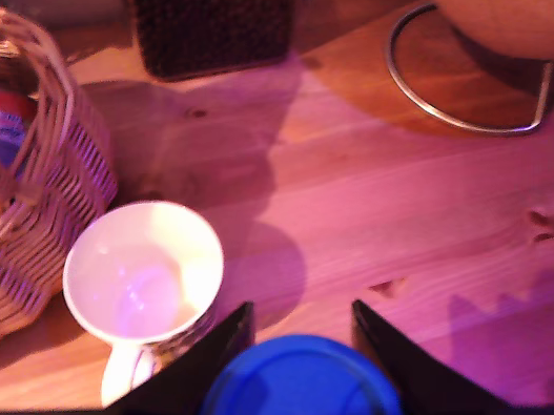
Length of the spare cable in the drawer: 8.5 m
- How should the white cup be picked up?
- Grip it gently by its handle or rim and keep it upright.
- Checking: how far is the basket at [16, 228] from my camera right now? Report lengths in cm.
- Estimated at 22.8 centimeters.
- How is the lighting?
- The scene has a strong pink and purple tint, with some warmer orange areas.
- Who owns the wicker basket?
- The photo can't tell.
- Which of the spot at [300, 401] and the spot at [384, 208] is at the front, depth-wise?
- The spot at [300, 401] is the nearer one.
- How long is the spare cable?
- 8.5 m
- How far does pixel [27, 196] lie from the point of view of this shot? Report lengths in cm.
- Roughly 22.3 centimeters.
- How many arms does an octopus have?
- Eight arms
